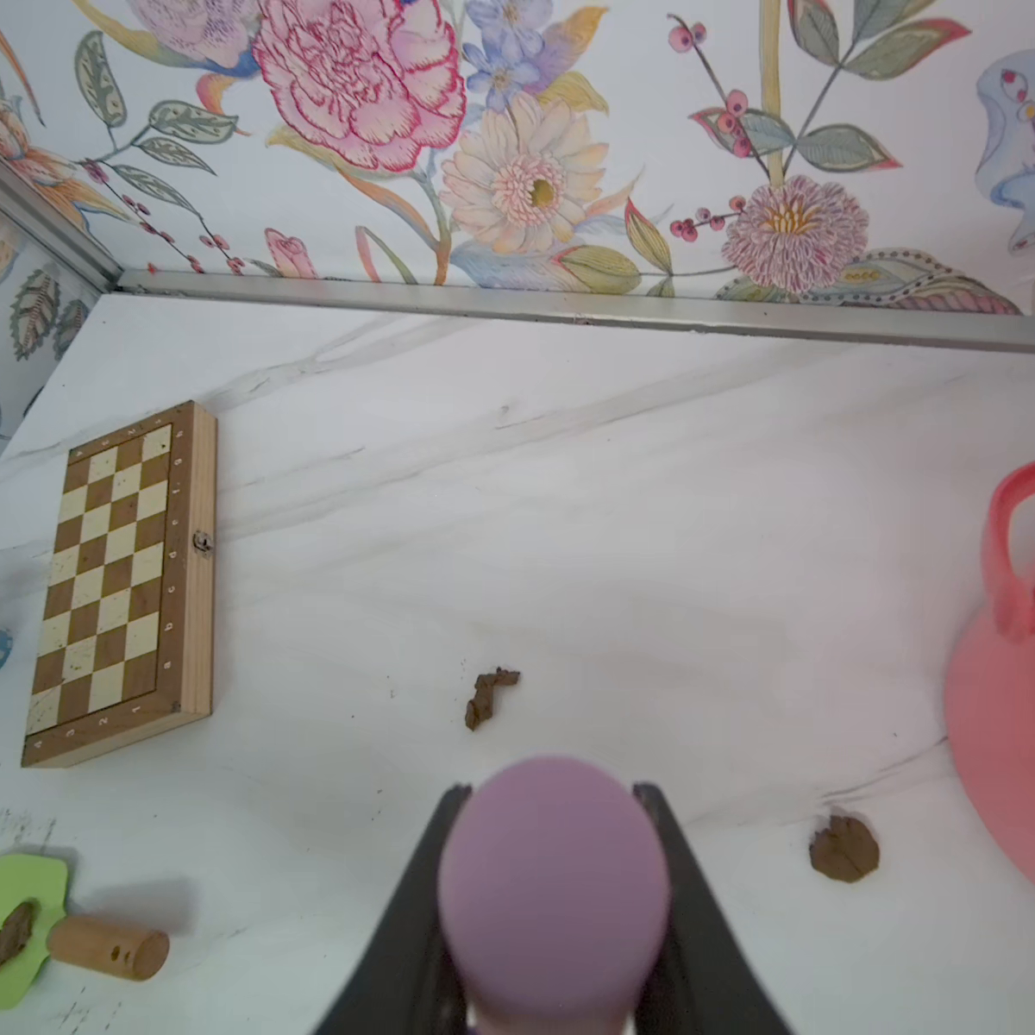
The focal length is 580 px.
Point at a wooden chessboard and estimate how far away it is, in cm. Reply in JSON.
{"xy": [125, 655], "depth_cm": 39.8}
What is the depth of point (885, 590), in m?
0.325
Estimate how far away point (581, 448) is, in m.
0.410
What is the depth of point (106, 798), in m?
0.393
